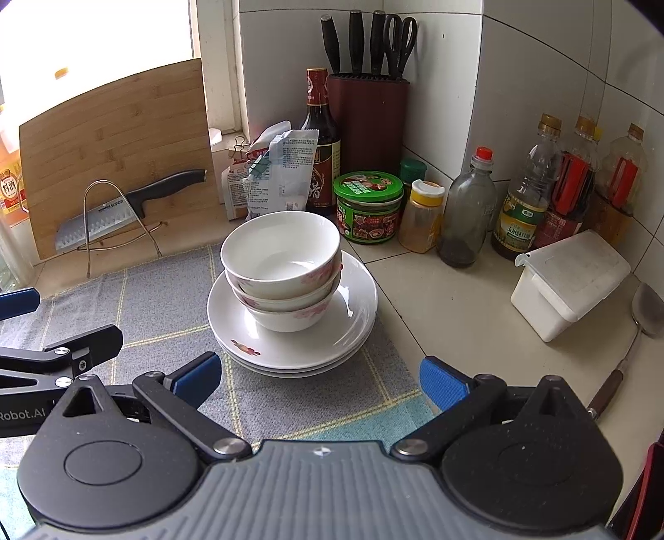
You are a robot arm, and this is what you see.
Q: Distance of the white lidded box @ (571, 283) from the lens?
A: around 28.5 centimeters
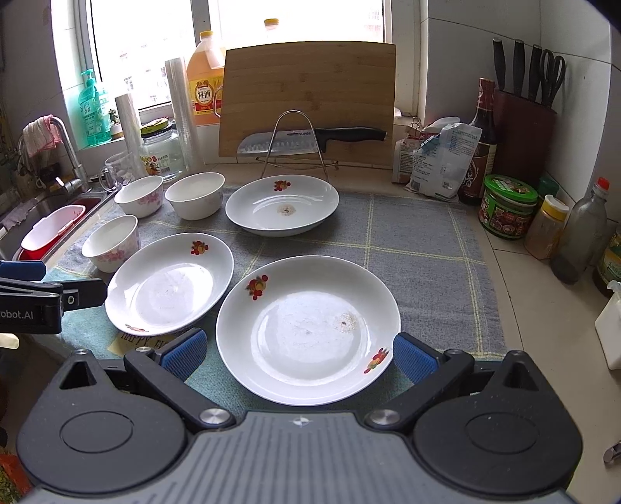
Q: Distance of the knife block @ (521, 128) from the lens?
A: around 36.0 centimeters
